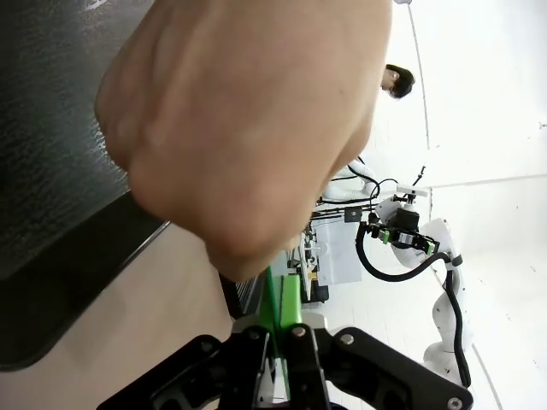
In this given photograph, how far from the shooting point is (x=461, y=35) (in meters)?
3.236

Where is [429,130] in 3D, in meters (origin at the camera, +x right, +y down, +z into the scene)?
(2.152, -1.093, 3.809)

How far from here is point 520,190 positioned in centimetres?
391.7

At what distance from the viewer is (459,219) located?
424.5 cm

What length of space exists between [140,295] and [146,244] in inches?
2.07

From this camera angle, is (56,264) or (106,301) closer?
(56,264)

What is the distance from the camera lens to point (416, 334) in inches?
129.86

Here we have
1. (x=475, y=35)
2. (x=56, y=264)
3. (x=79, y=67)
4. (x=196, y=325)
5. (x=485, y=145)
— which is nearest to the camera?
(x=56, y=264)

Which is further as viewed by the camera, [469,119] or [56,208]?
[469,119]

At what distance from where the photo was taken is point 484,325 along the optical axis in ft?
9.918

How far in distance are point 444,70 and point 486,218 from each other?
2.425 meters

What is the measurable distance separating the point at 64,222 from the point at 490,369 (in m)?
3.707

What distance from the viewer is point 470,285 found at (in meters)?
3.809

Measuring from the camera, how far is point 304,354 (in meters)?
0.091

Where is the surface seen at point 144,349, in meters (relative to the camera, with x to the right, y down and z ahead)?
(-0.127, 0.138, 0.265)

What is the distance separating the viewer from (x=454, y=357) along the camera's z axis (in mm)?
685

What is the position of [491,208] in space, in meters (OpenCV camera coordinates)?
(3.503, -0.011, 4.109)

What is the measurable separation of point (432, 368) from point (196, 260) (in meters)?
0.776

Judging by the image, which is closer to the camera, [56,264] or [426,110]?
[56,264]

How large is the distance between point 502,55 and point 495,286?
11.158ft

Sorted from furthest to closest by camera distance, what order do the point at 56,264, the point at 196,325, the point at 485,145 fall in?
the point at 485,145, the point at 196,325, the point at 56,264

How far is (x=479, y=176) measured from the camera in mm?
3942

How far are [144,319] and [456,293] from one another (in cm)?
78.4
